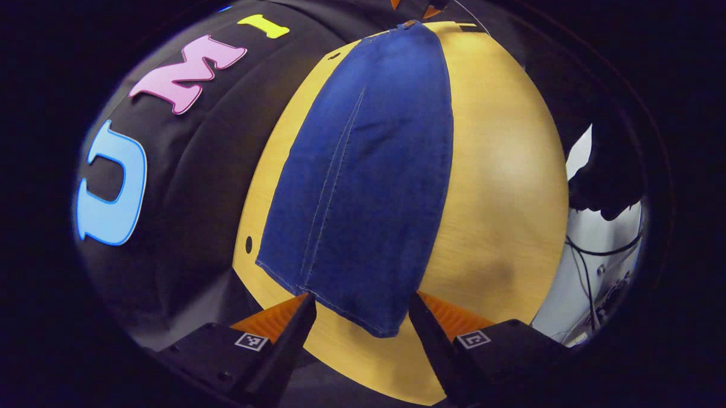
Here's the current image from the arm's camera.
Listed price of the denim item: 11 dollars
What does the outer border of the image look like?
The border is dark, with the scene showing inside a rounded fisheye view.
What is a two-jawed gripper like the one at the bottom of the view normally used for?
It is used for grasping, holding and moving objects.
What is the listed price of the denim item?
11 dollars
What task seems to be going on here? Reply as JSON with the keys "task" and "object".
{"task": "handling or folding fabric", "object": "blue denim cloth"}
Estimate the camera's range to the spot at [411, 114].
239 millimetres
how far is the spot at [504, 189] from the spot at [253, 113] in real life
677 millimetres
